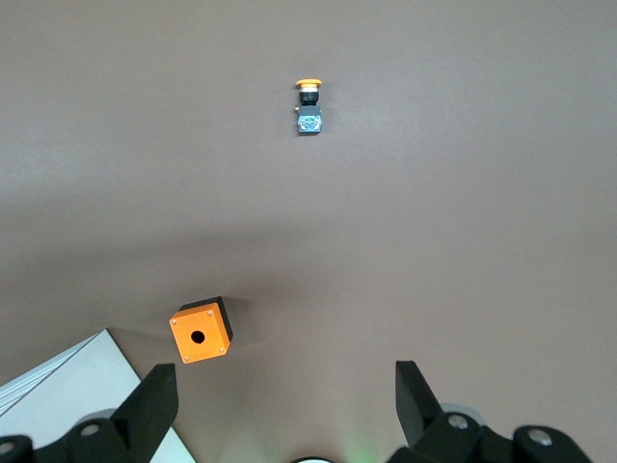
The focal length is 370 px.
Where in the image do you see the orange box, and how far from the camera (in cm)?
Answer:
(201, 333), 59.0 cm
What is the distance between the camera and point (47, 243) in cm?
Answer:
Depth: 61.2 cm.
